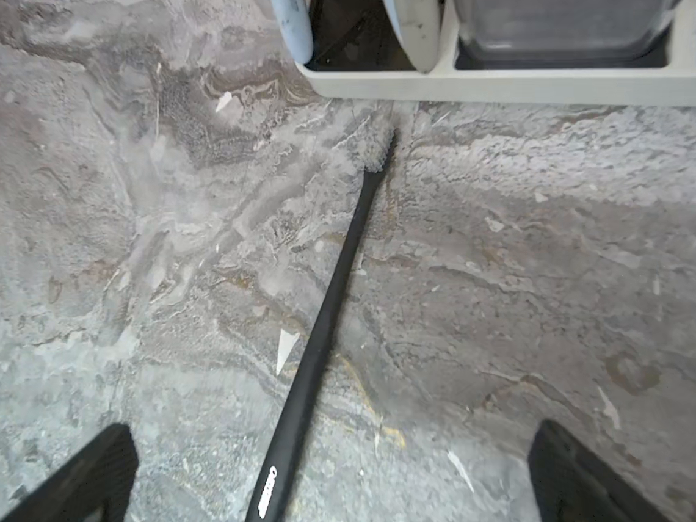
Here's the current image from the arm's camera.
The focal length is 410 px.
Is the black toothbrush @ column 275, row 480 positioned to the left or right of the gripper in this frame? Confirmed: left.
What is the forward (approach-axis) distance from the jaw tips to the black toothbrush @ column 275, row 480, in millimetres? Close to 46 millimetres.
